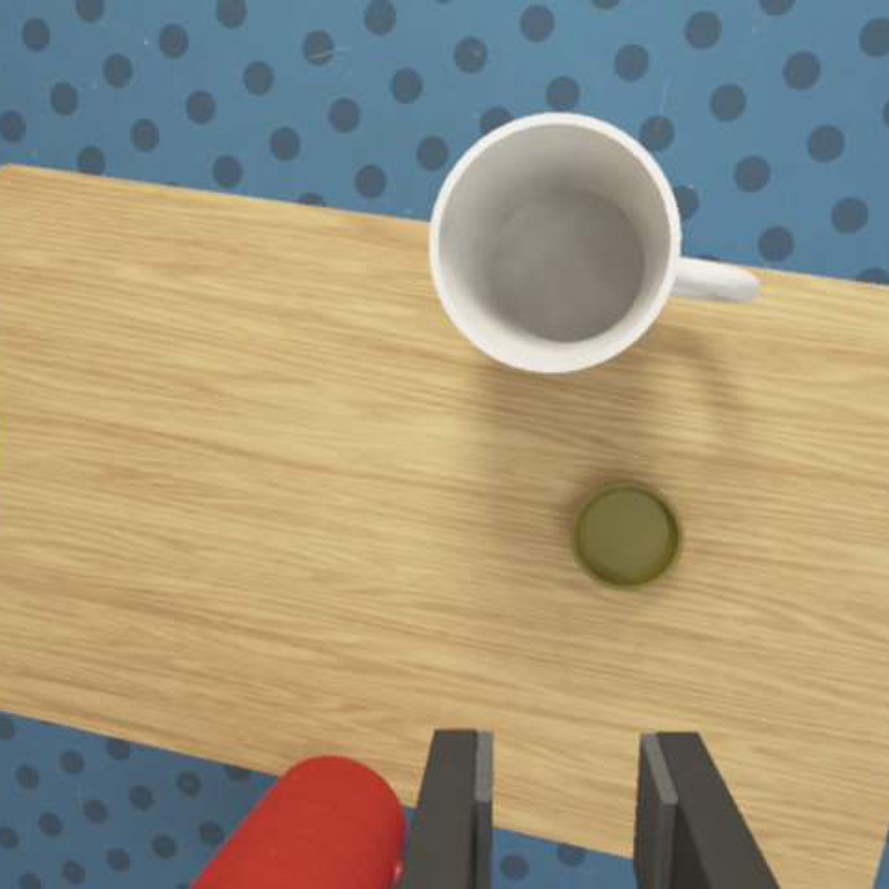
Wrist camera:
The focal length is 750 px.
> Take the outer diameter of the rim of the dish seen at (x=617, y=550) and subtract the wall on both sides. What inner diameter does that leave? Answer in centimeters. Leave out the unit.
4.6
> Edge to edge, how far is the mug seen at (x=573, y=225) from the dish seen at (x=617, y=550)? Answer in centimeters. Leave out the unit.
6.1
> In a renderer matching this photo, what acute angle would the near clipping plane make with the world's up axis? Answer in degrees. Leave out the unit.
74
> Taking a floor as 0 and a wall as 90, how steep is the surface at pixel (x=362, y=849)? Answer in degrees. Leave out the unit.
87
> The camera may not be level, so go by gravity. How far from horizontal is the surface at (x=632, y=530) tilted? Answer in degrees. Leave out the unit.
0
